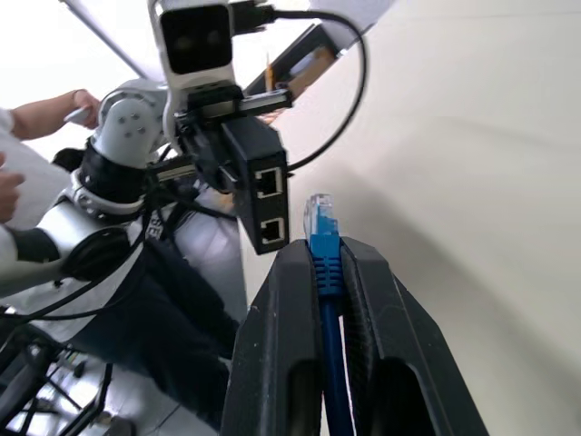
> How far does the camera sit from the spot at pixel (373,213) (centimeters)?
The spot at pixel (373,213) sits about 29.7 cm away.
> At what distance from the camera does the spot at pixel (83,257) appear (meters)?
I'd say 0.299 m.
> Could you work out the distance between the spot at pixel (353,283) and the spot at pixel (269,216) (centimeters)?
That's roughly 10.8 cm.
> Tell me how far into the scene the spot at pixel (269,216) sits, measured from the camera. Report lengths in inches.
Maybe 7.0 in.
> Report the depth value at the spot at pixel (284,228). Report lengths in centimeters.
Depth: 18.6 cm.
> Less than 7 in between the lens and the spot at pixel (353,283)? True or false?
True.
